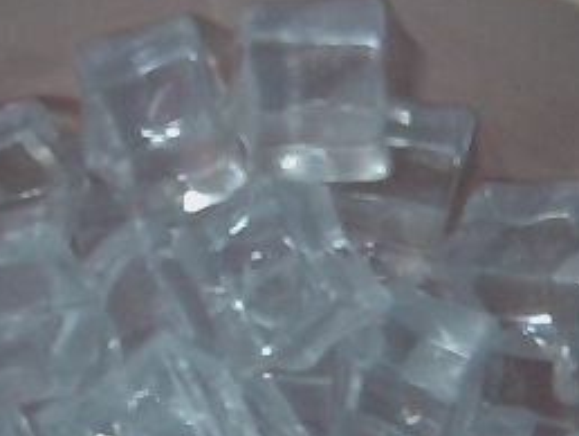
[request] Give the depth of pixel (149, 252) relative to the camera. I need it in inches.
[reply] approximately 6.3 inches
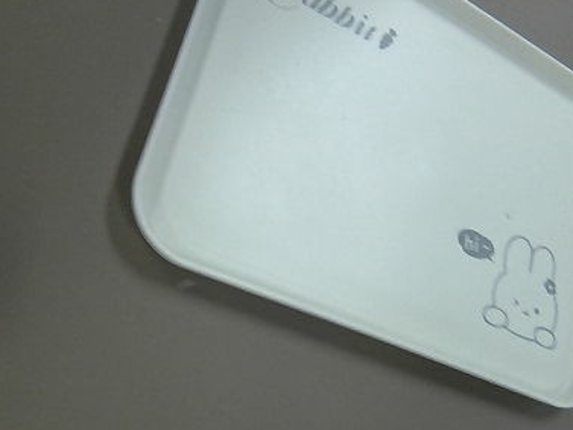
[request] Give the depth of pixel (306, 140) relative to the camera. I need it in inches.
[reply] approximately 14.8 inches
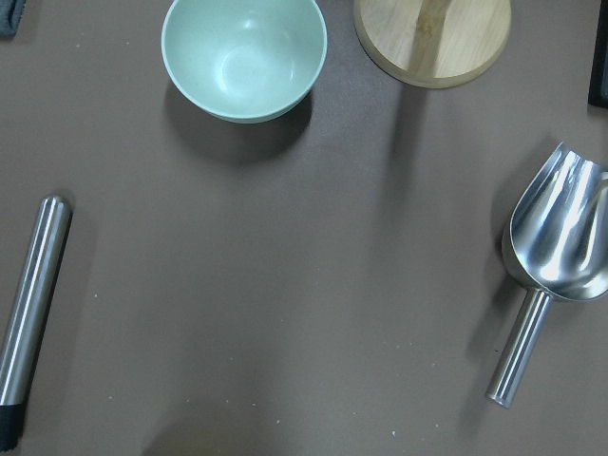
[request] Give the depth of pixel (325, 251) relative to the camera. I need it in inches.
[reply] approximately 15.3 inches
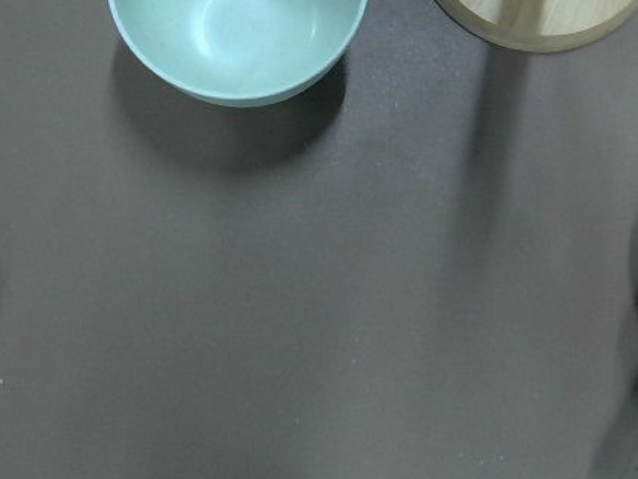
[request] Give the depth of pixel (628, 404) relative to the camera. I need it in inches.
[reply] approximately 14.8 inches
